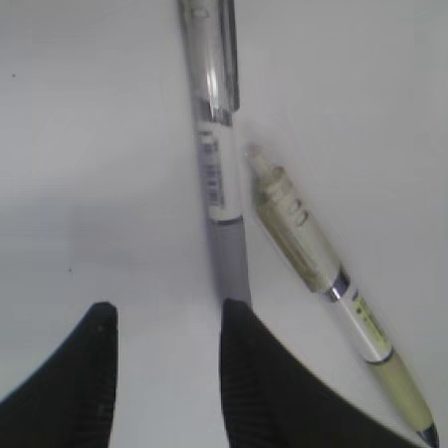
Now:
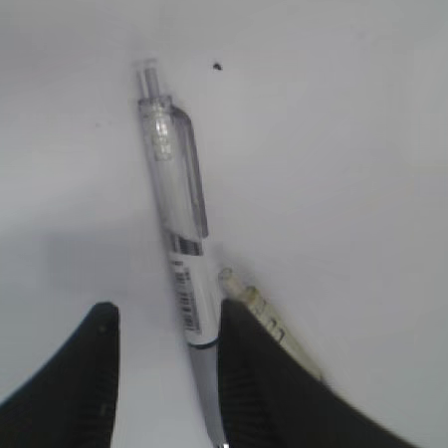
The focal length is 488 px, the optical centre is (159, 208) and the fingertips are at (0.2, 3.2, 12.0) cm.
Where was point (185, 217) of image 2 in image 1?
[217, 83]
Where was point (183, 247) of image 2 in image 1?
[213, 115]
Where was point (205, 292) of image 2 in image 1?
[232, 165]
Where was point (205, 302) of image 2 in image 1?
[231, 176]
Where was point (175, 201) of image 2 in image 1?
[209, 64]
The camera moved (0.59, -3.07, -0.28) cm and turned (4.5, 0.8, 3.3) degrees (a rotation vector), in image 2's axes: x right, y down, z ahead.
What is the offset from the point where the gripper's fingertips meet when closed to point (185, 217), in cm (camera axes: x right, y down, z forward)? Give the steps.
Same point in image 1: (217, 83)
Lens distortion: small
With the camera's turn undone = (217, 83) rotated by (-4.5, -0.8, -3.3) degrees = (203, 120)
Shift in y = 120 - 217 = -97 px
Pixels from centre = 120 - 208 = -88 px
Depth = (focal length * move down - pixels from centre * move ahead) / shift = (488 * (-3.07) - (-88) * (-0.28)) / (-97) = (-1498.16 - 24.64) / (-97) = -1522.8 / (-97) = 15.7 cm
Right of the camera = (x - centre x) * depth / focal length = (185 - 159) * 15.7 / 488 = 0.8 cm
Down from the camera = (y - centre y) * depth / focal length = (217 - 208) * 15.7 / 488 = 0.3 cm
Offset = (right, down, depth) - fingertips = (0.8, 0.3, 15.7) - (0.2, 3.2, 12.0) = (0.6, -2.9, 3.7) cm
Would the fingertips close on that exact spot? no
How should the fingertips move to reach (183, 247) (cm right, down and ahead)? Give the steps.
Same point in image 1: (213, 115)
Lens distortion: small
With the camera's turn undone = (213, 115) rotated by (-4.5, -0.8, -3.3) degrees = (201, 152)
Shift in y = 152 - 247 = -95 px
Pixels from centre = 152 - 208 = -56 px
Depth = (focal length * move down - pixels from centre * move ahead) / shift = (488 * (-3.07) - (-56) * (-0.28)) / (-95) = (-1498.16 - 15.68) / (-95) = -1513.84 / (-95) = 15.9 cm
Right of the camera = (x - centre x) * depth / focal length = (183 - 159) * 15.9 / 488 = 0.8 cm
Down from the camera = (y - centre y) * depth / focal length = (247 - 208) * 15.9 / 488 = 1.3 cm
Offset = (right, down, depth) - fingertips = (0.8, 1.3, 15.9) - (0.2, 3.2, 12.0) = (0.6, -1.9, 3.9) cm
Would the fingertips close on that exact spot? no
